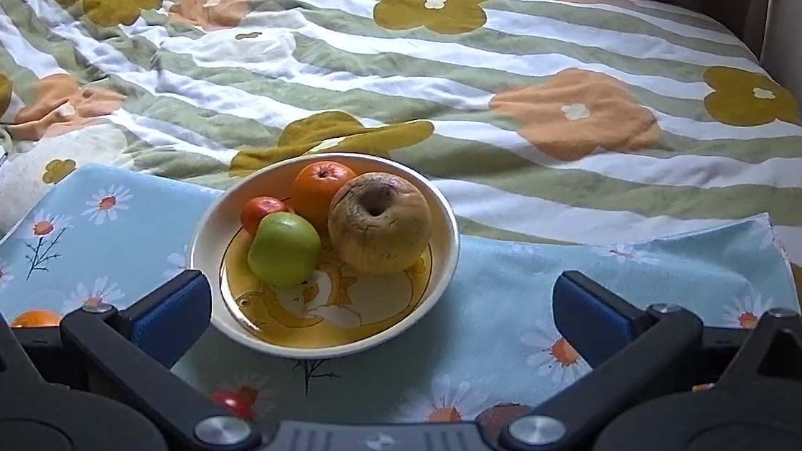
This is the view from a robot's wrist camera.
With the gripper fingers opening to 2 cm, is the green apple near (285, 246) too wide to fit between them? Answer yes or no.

yes

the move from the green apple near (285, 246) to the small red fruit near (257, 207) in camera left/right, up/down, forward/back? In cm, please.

left by 3.0 cm, up by 2.1 cm, forward by 4.8 cm

